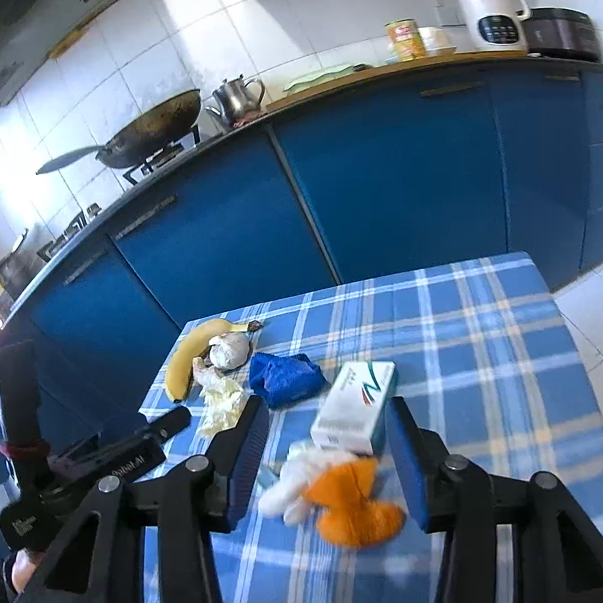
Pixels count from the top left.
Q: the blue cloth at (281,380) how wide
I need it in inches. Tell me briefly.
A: Side to side, the width of the blue cloth at (281,380) is about 1.9 inches.
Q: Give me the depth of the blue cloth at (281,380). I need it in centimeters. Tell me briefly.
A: The blue cloth at (281,380) is at a depth of 29.7 centimeters.
